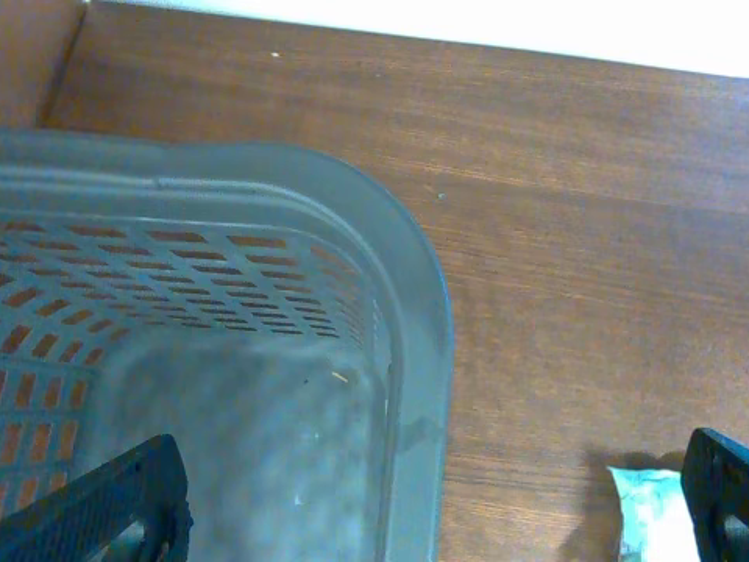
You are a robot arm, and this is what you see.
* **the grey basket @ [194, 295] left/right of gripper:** left
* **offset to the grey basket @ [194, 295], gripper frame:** left 154 mm, down 76 mm and forward 212 mm
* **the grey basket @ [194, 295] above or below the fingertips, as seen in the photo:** above
